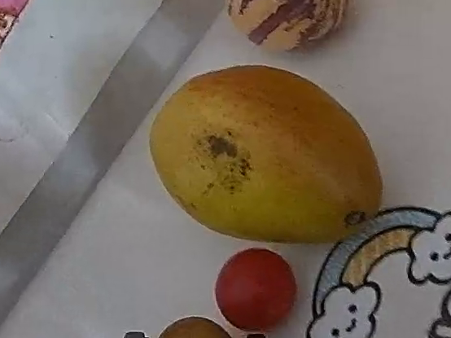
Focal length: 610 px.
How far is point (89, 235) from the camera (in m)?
0.244
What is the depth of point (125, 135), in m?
0.264
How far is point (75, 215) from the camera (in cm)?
25.4
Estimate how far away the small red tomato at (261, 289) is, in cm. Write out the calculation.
True size ≈ 2.3 cm
Edges: (215, 289), (296, 289)
Size in the image = 296 − 215 = 81 px
Distance from the camera = focal length × true size ÷ size in the image = 610 × 2.3 ÷ 81 = 17.3 cm
